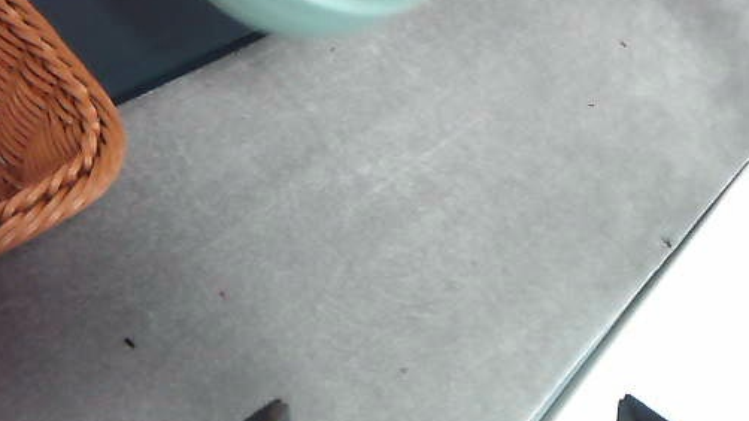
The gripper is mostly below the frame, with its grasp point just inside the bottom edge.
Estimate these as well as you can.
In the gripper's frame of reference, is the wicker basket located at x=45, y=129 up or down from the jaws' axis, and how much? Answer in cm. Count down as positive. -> -2.4
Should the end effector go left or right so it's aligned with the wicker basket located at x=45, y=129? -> left
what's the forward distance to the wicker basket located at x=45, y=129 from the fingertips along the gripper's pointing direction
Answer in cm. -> 16.0
